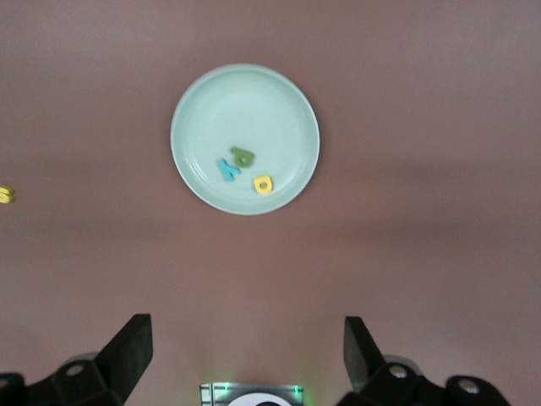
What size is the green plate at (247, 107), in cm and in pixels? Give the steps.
True size ≈ 20.0 cm
Edges: (245, 64), (245, 214)
Size in pixels = 214 - 64 = 150 px
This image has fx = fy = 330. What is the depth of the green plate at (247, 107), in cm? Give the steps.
Distance = focal length * true size / size in pixels = 330 * 20.0 / 150 = 44.0 cm
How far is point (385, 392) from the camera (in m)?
0.095
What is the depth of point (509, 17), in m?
0.399
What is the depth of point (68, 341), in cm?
59.0
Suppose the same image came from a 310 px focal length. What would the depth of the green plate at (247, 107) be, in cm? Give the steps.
Distance = focal length * true size / size in pixels = 310 * 20.0 / 150 = 41.3 cm
